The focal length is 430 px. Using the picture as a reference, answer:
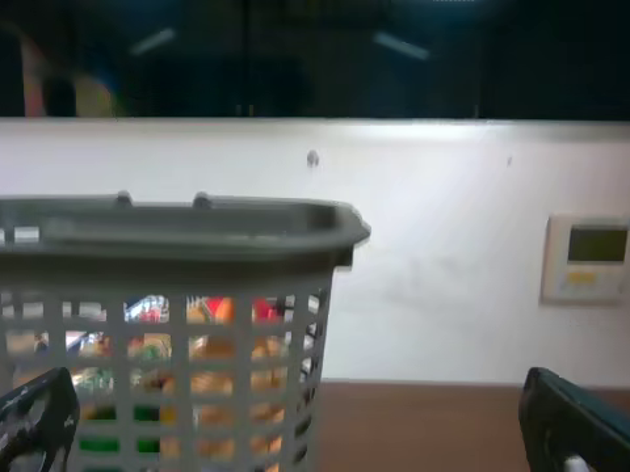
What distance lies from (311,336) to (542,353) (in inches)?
19.92

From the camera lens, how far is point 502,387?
0.643 m

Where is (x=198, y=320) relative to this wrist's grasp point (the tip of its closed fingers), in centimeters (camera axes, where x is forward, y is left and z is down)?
(14.5, 6.3, 1.4)

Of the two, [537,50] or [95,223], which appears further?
[537,50]

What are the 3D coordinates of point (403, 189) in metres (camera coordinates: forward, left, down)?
(0.610, -0.126, -0.066)

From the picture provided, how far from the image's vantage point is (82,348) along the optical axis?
0.818ft

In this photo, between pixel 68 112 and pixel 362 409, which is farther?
pixel 68 112

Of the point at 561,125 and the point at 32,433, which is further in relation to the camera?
the point at 561,125

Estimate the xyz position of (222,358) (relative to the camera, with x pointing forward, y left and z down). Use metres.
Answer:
(0.252, 0.055, 0.073)

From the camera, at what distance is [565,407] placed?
0.248 feet

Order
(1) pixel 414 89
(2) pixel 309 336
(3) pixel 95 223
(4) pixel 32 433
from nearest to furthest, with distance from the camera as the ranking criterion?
(4) pixel 32 433 < (2) pixel 309 336 < (3) pixel 95 223 < (1) pixel 414 89

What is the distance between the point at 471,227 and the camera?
2.019ft

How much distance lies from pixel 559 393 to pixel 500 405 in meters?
0.593

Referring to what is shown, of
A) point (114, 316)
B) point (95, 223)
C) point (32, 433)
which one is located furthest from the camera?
point (95, 223)

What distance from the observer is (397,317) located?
25.03 inches

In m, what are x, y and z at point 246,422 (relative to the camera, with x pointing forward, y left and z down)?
(0.261, 0.043, 0.115)

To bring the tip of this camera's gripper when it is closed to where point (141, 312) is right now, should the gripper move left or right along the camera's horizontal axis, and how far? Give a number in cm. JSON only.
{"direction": "left", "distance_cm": 9.7}

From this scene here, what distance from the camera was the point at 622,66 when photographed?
2.013ft

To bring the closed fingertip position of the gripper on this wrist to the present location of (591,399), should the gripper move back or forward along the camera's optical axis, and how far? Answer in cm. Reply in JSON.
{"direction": "back", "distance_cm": 2.0}

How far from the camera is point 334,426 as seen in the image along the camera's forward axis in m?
0.534

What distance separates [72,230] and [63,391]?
0.481 meters

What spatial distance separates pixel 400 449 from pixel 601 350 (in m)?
0.367

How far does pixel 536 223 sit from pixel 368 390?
13.41 inches

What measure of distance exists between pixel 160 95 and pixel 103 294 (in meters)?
0.468

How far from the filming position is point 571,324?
0.634 m

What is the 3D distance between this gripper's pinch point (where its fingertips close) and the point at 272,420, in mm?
195

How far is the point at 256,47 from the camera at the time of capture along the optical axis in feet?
2.004
